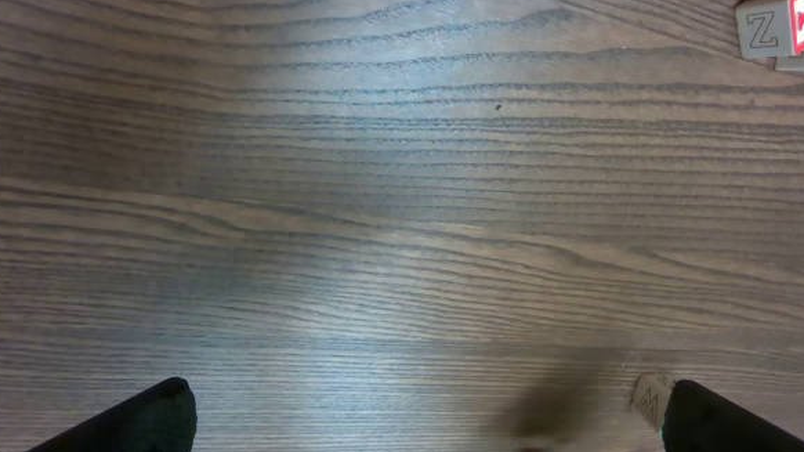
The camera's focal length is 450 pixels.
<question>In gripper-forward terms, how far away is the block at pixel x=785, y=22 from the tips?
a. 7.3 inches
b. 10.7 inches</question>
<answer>a</answer>
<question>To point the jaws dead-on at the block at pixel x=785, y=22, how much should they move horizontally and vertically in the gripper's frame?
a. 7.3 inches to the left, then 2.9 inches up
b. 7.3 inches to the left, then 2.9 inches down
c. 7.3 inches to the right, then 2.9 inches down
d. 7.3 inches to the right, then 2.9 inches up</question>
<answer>d</answer>
